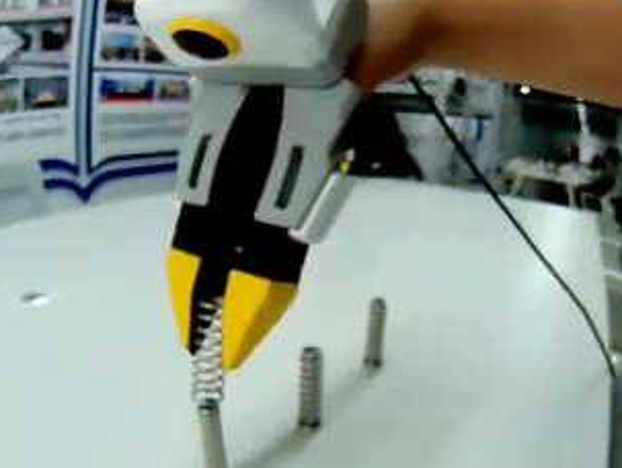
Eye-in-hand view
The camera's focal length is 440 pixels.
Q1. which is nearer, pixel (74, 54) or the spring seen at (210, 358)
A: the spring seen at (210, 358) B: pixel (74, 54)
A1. A

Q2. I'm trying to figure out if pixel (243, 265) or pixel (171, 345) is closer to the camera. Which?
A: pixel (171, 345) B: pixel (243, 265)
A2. B

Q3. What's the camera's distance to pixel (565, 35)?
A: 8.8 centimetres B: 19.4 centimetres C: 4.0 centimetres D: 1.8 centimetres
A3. B

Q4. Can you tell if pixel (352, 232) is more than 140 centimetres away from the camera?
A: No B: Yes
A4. A

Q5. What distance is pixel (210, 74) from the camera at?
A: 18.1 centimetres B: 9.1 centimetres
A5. A

